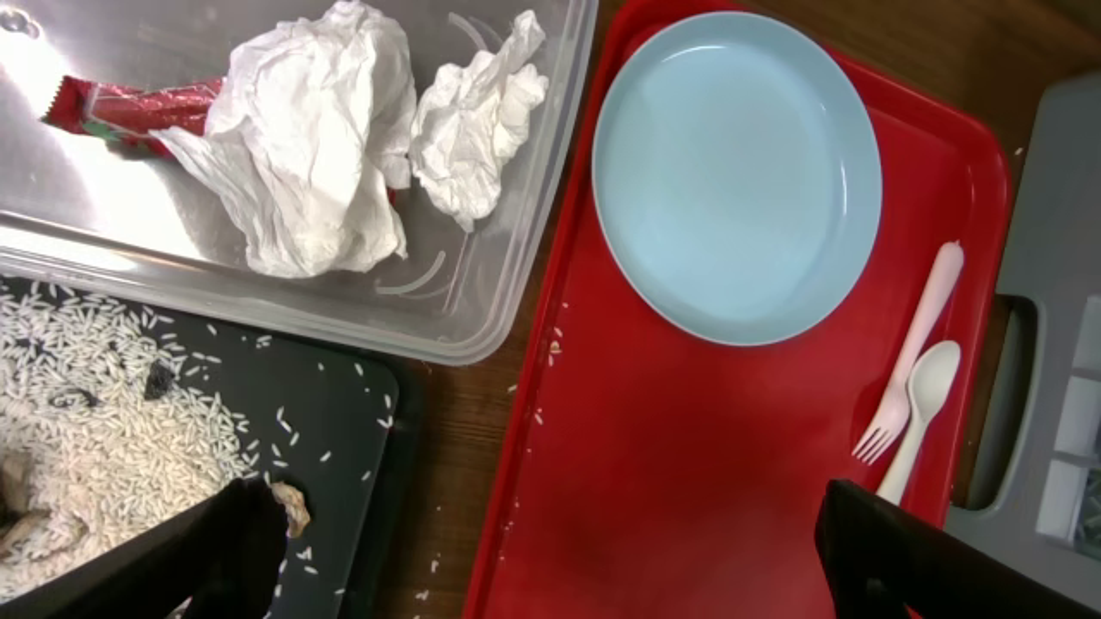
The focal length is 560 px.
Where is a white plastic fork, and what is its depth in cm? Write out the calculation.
Location: (891, 413)
Endpoints: (868, 462), (960, 247)
Size in the image = sqrt((960 - 868)^2 + (462 - 247)^2) = 234 px
True size: about 15.5 cm
Depth = focal length * true size / size in the image = 560 * 15.5 / 234 = 37.1 cm
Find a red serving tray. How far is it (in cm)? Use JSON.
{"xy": [682, 439], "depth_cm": 32.2}
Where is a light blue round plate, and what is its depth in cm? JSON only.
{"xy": [740, 183], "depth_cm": 32.8}
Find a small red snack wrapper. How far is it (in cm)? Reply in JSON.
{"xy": [112, 112], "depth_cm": 22.5}
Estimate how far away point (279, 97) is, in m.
0.222
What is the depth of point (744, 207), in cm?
32.9
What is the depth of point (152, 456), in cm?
24.7
